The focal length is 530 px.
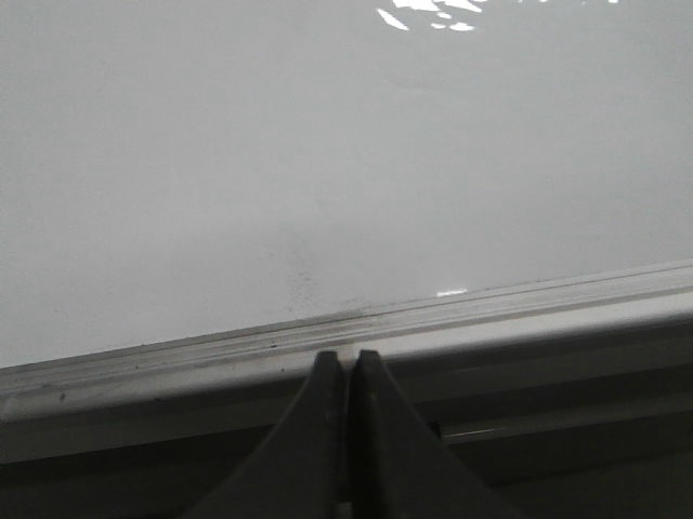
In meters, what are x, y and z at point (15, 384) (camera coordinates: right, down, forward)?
(-0.114, 0.051, 0.186)

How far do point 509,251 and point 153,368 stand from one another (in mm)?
128

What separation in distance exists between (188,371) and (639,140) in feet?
0.558

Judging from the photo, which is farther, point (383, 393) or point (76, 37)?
point (76, 37)

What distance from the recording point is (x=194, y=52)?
19.8 cm

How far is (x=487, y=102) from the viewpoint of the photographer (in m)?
0.187

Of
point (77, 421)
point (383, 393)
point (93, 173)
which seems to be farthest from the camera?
point (93, 173)

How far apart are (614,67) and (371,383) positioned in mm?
150

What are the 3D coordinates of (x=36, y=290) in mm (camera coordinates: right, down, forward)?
(-112, 19, 193)

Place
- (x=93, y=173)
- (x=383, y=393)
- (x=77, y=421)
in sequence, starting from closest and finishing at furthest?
(x=383, y=393)
(x=77, y=421)
(x=93, y=173)

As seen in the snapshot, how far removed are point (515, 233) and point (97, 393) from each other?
14.9 centimetres

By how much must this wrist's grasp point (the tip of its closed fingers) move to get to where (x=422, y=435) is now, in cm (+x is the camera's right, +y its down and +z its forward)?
(1.2, -0.3, -3.6)

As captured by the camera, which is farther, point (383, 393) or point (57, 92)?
point (57, 92)

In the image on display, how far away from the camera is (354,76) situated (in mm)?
192

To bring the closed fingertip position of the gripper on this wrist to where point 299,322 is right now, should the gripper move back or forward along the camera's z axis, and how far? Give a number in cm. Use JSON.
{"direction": "forward", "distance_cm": 6.9}

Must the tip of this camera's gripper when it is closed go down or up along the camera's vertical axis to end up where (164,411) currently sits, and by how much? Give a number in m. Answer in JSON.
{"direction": "down", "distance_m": 0.023}

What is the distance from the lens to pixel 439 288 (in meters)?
0.182

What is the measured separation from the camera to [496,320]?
17.6 cm

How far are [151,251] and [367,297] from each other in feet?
0.260

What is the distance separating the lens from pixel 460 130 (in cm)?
18.7

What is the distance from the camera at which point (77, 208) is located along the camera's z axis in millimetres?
196

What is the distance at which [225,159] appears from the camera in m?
0.193

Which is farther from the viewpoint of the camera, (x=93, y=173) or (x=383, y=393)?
(x=93, y=173)

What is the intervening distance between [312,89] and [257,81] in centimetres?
2.1

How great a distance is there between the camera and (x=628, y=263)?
7.00 inches

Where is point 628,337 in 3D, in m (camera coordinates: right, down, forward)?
(0.088, 0.031, 0.169)

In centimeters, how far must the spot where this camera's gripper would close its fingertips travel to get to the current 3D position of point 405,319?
6.9
